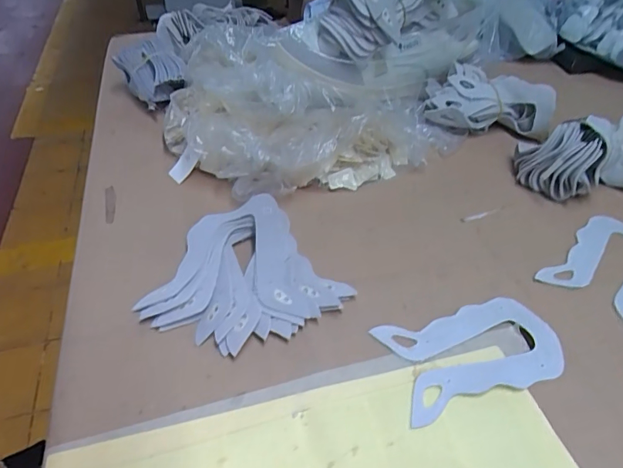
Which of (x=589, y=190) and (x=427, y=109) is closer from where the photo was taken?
(x=589, y=190)

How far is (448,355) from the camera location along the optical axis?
33.3 centimetres

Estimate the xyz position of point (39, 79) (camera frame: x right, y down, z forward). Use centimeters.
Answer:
(-133.3, -75.7, 219.3)

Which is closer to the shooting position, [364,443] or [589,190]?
[364,443]

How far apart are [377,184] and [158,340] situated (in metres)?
0.27

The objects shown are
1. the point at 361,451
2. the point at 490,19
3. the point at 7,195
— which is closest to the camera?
the point at 361,451

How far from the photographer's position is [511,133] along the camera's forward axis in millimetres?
542

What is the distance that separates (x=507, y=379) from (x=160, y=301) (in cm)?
26.4

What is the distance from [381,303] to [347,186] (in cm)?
14.6

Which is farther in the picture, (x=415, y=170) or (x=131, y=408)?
(x=415, y=170)

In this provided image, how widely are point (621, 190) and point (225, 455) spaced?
1.502 feet

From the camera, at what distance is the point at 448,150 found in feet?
1.65

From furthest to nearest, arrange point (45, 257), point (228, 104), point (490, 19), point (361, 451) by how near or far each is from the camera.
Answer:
1. point (45, 257)
2. point (490, 19)
3. point (228, 104)
4. point (361, 451)

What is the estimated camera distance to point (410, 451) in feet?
0.94

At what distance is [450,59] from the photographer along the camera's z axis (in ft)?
1.76

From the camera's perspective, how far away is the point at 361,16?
45.3cm

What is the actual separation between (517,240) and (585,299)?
0.08 meters

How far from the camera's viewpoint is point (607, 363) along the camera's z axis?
12.85 inches

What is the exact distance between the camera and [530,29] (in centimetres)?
66.4

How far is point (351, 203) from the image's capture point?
1.501 feet

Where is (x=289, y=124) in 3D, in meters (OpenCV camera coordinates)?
(-0.023, -0.114, 0.465)

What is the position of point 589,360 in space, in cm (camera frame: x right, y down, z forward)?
(20.4, 9.3, 32.8)

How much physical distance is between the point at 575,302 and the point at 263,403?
263mm
